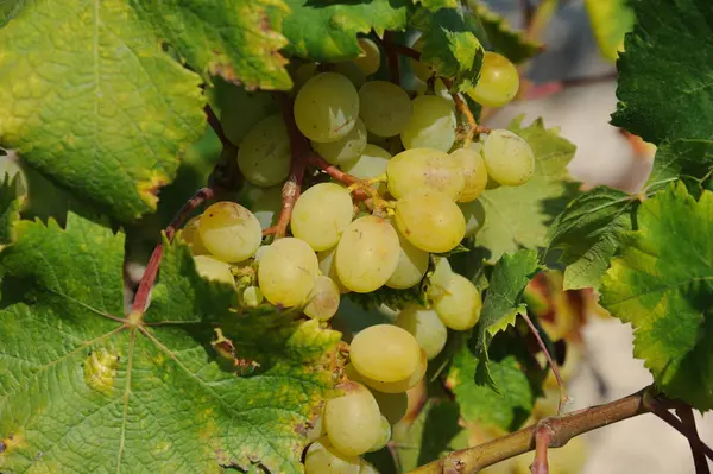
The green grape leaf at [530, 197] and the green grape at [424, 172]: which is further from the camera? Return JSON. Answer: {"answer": "green grape leaf"}
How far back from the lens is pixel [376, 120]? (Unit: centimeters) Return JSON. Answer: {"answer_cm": 36.6}
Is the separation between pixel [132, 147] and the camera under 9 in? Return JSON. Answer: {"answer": false}
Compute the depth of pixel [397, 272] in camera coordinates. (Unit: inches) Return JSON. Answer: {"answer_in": 14.1}
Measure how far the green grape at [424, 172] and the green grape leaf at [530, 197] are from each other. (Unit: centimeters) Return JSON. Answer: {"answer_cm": 9.4}
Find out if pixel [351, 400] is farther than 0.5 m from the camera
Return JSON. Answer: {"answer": false}
